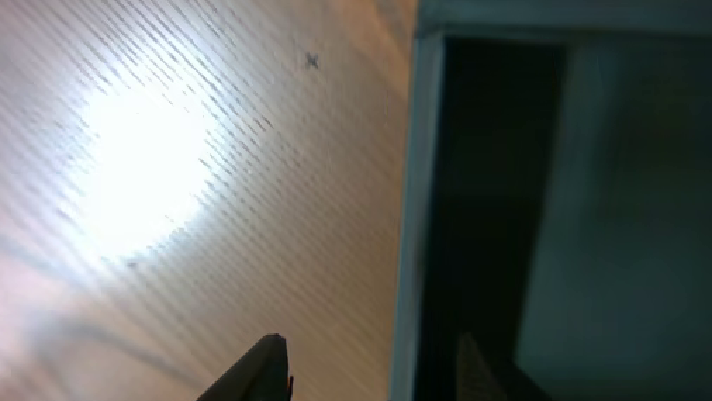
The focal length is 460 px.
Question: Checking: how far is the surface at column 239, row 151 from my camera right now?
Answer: 0.194 meters

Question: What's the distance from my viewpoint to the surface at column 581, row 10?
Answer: 0.160 meters

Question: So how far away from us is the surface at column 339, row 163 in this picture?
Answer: 0.191 meters

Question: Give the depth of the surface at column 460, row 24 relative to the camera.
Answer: 0.166 meters

